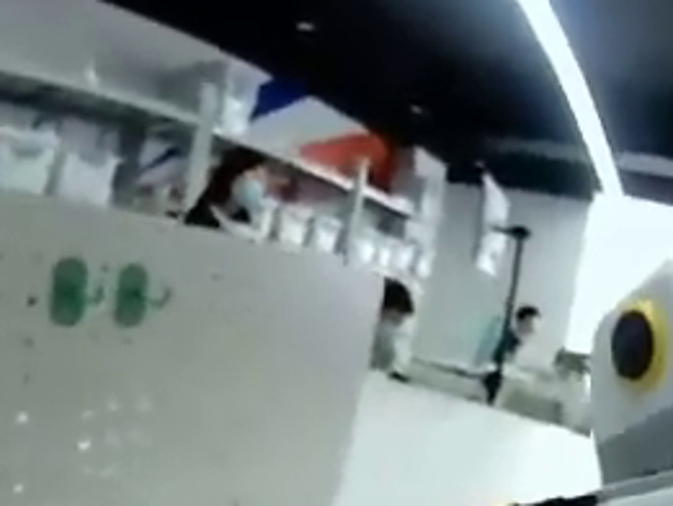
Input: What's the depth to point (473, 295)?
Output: 537.2cm
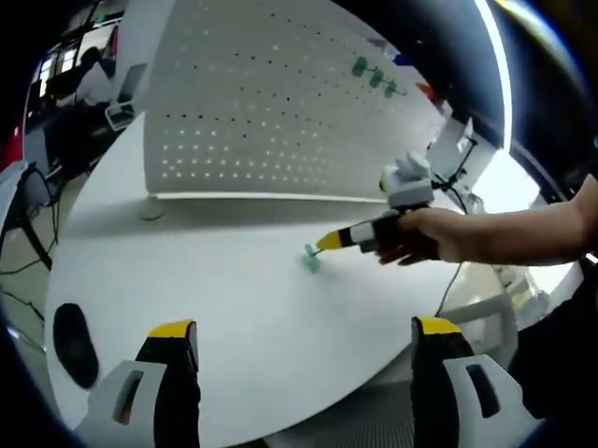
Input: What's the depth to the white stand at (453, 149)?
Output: 365.6cm
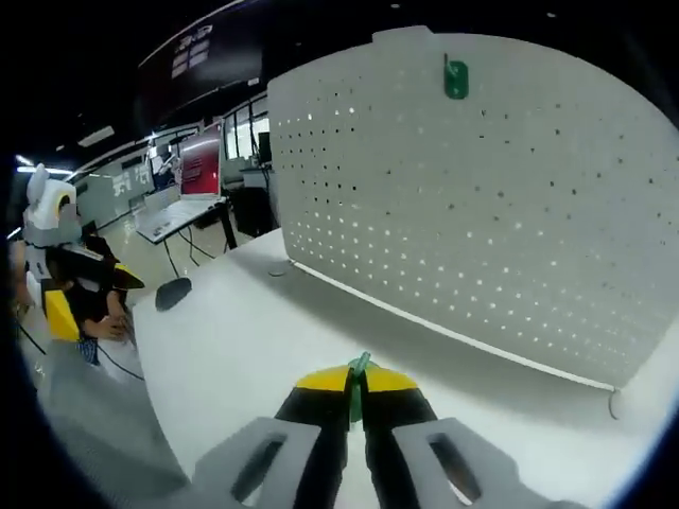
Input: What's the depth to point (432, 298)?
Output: 28.6cm
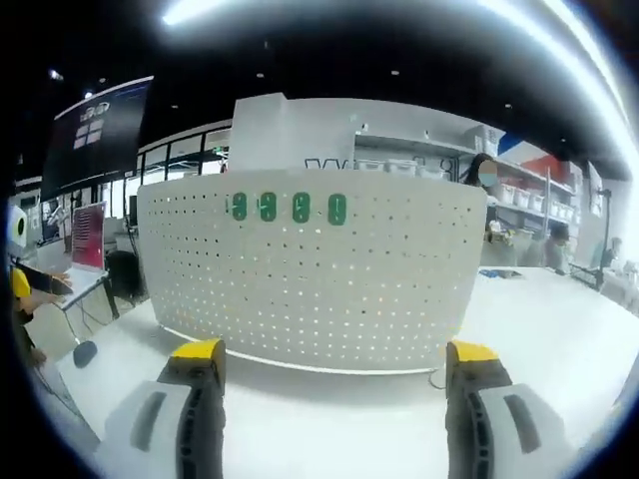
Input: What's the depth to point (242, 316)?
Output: 35.6cm
